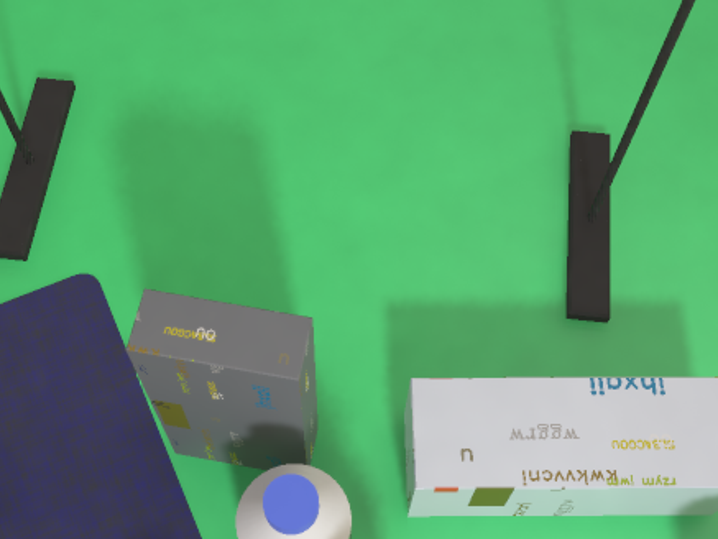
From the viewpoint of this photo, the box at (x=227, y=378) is 53.7 centimetres away.
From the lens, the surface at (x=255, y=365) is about 52.3 centimetres away.
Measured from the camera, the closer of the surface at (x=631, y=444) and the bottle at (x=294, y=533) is the bottle at (x=294, y=533).
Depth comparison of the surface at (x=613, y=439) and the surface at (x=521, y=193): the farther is the surface at (x=521, y=193).
